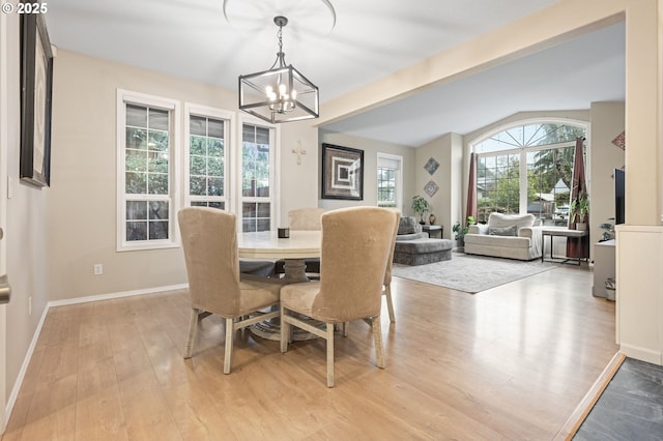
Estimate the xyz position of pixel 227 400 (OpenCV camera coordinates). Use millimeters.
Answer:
(-523, 903, 1588)

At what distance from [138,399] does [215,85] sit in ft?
12.0

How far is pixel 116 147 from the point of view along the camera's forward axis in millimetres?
3414

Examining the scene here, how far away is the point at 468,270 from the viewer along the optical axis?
4.95 m

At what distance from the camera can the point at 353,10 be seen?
2650 mm

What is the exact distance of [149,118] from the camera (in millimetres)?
3721

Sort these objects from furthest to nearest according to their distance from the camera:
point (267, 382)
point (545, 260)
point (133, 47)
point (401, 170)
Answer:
point (401, 170) > point (545, 260) > point (133, 47) > point (267, 382)

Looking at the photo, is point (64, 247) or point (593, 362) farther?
point (64, 247)

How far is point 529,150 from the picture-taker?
6.81 m

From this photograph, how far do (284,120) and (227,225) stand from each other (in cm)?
125

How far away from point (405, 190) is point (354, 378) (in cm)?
658

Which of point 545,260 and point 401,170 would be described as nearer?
point 545,260

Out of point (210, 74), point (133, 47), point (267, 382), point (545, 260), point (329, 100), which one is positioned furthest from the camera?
point (545, 260)

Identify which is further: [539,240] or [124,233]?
[539,240]

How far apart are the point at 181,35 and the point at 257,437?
332cm

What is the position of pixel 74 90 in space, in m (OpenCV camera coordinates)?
(-2.59, -1.31, 3.18)

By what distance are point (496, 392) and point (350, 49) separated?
319cm

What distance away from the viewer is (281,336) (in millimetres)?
2121

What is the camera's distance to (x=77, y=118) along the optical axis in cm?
319

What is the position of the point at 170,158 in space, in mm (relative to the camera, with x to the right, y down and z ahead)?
(-1961, -750, 3848)

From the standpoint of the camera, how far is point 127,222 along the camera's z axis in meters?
3.59

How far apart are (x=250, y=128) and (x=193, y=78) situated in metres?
0.93

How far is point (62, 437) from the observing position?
52.1 inches
